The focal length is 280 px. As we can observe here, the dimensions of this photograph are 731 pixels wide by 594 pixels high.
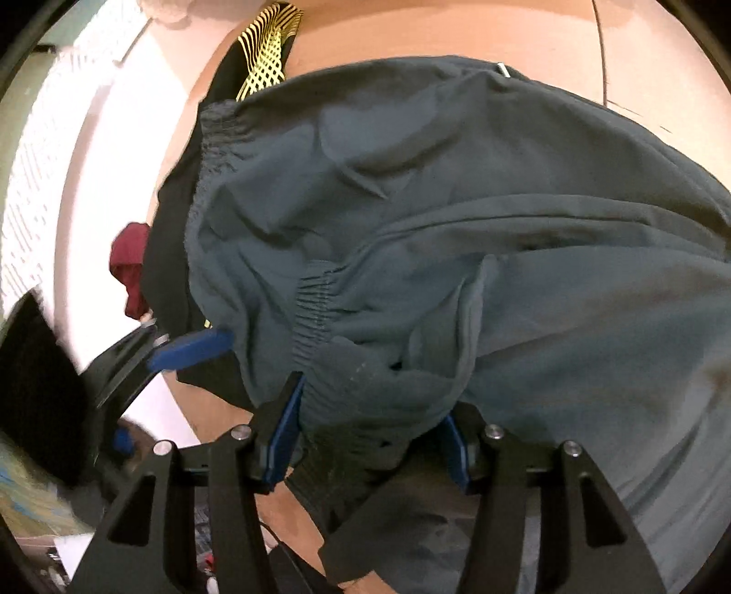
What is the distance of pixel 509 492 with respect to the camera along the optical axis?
53mm

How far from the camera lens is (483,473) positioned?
0.216ft

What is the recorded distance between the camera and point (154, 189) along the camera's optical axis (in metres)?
0.481

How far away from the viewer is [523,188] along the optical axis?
113mm

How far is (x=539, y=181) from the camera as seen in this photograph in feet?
0.363

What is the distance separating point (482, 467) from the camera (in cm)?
6.8

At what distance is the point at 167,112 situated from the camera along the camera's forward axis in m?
0.423

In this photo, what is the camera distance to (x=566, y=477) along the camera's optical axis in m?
0.053

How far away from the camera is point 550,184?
10.9 centimetres

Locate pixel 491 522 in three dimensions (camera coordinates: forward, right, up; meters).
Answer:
(0.045, 0.029, -0.050)
